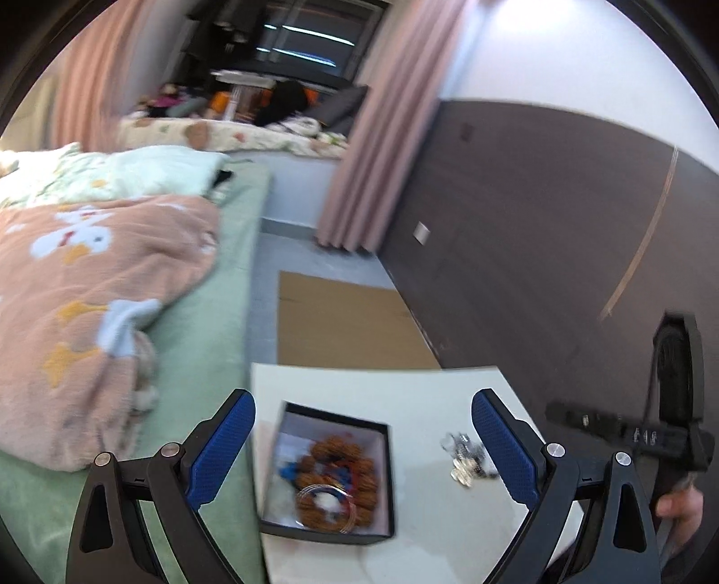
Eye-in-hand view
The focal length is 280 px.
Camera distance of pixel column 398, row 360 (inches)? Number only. 43.5
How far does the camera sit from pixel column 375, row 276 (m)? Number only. 1.644
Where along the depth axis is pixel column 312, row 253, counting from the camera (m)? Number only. 1.623
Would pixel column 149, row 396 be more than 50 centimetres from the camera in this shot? Nope
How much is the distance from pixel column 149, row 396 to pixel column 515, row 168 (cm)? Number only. 120.5
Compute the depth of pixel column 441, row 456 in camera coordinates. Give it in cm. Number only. 30.1
